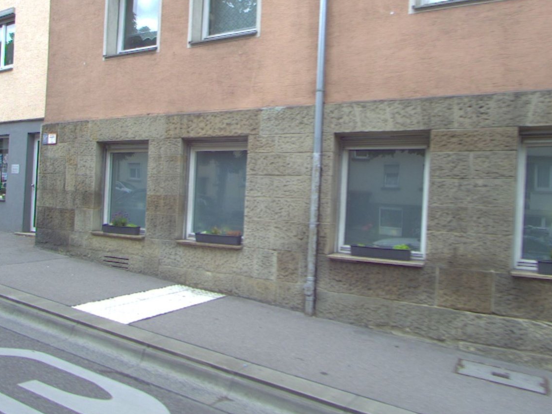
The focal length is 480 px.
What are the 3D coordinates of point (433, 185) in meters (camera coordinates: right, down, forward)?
(1.84, -0.24, 5.78)

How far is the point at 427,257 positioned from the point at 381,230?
81 centimetres

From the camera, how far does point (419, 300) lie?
580 centimetres

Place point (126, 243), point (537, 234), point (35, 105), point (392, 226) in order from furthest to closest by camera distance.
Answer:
point (35, 105)
point (126, 243)
point (392, 226)
point (537, 234)

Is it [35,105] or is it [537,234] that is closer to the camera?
[537,234]

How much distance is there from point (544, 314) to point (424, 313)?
1.21 meters

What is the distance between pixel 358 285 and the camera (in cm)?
615

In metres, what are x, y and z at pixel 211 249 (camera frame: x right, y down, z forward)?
(-0.96, 0.61, 7.15)

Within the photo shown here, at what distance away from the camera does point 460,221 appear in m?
5.65

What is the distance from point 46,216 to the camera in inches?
349

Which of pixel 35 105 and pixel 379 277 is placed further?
pixel 35 105

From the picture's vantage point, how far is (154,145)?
304 inches

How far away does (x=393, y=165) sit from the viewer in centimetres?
641

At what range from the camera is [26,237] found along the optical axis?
409 inches

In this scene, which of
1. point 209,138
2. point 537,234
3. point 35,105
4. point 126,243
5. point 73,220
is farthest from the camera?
point 35,105

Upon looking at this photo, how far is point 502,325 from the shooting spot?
5.39 metres

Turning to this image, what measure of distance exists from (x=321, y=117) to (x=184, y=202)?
2.58m

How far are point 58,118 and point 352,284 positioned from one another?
6.29 m

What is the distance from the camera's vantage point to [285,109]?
6703 millimetres

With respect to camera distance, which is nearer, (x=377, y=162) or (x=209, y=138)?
(x=377, y=162)

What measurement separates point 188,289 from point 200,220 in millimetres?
1133

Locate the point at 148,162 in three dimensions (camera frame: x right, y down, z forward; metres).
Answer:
(-2.06, -0.69, 7.69)

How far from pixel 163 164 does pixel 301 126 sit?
2414 mm
